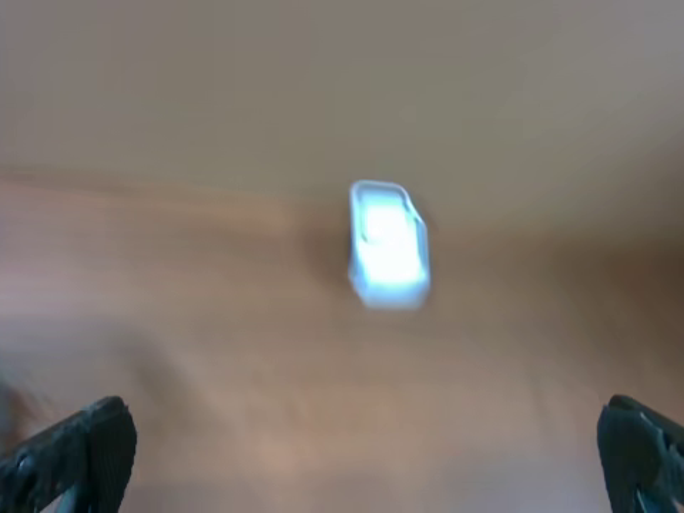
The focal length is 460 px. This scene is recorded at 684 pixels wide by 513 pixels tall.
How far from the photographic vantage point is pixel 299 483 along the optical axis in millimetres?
488

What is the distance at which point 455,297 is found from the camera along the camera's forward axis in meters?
0.70

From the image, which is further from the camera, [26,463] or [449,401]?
[449,401]

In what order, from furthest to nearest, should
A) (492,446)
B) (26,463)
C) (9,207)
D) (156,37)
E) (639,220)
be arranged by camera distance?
(639,220) → (9,207) → (492,446) → (156,37) → (26,463)

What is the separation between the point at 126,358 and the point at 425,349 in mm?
367

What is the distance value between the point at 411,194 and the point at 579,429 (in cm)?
40.5

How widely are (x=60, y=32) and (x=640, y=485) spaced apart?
599 mm

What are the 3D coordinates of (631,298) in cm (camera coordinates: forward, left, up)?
(78.6, -51.6, -7.5)

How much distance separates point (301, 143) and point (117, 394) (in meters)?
0.37

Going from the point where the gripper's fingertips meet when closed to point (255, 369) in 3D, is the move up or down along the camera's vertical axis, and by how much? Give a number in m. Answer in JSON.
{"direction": "down", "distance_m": 0.101}

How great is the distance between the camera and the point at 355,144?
62.2 centimetres

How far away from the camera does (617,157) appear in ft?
2.15

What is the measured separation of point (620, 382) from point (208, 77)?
703mm

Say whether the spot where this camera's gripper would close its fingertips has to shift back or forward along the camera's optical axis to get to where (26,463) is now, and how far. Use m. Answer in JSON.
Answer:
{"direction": "back", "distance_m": 0.024}

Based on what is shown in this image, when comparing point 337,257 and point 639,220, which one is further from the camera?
point 639,220

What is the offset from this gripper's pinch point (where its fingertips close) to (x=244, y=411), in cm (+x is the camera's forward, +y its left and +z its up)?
(42.7, 11.3, -13.8)

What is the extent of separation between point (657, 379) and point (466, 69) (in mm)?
557

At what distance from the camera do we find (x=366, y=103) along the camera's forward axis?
22.44 inches

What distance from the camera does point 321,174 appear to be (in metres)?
0.66

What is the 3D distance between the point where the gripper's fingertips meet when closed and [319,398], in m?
0.48

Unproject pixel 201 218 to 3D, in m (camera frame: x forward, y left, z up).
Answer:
(0.678, 0.200, 0.054)

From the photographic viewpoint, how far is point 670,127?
0.61 meters

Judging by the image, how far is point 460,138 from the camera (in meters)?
0.62

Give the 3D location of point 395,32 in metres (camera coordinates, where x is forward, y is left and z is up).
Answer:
(0.497, -0.058, 0.243)

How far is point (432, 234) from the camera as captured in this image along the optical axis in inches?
30.24

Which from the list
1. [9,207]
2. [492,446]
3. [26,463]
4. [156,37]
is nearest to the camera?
[26,463]

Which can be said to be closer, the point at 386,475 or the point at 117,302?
the point at 386,475
